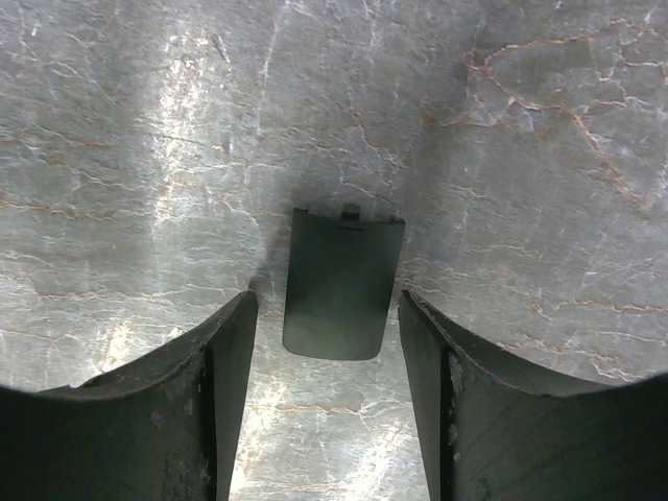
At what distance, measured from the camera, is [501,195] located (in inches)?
5.50

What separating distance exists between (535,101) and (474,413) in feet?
0.334

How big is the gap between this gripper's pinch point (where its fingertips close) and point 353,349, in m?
0.022

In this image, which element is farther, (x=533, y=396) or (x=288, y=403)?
(x=288, y=403)

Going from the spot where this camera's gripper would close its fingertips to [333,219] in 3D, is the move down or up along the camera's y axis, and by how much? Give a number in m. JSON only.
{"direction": "up", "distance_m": 0.029}

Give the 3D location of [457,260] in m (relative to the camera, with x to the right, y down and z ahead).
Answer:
(0.046, 0.003, 0.148)

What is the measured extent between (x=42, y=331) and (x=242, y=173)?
0.335 feet

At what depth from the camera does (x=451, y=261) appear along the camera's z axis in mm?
148

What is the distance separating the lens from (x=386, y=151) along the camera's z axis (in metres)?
0.133

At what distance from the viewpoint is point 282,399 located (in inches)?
6.71

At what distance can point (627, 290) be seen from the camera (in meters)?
0.155

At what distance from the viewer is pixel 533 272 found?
0.495 ft

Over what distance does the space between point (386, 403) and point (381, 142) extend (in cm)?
10.8

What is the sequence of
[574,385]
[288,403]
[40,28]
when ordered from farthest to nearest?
1. [288,403]
2. [40,28]
3. [574,385]

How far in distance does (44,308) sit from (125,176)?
0.064 metres

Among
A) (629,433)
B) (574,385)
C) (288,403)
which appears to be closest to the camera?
(629,433)

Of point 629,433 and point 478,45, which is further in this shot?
point 478,45

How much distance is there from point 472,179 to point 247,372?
9.9 centimetres

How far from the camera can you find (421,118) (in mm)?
130

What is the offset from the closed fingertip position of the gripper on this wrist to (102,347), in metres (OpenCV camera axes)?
(-0.088, 0.019, 0.010)

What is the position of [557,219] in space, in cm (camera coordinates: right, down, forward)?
(8.0, -1.1, 14.3)

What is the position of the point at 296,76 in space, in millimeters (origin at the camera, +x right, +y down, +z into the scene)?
(-11, -53, 124)

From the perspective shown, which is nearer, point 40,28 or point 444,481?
point 444,481

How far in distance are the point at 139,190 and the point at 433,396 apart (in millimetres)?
112

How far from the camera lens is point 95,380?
0.077 metres

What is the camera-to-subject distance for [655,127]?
132mm

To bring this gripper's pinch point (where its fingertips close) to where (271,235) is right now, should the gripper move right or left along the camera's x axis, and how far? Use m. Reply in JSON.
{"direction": "left", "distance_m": 0.019}
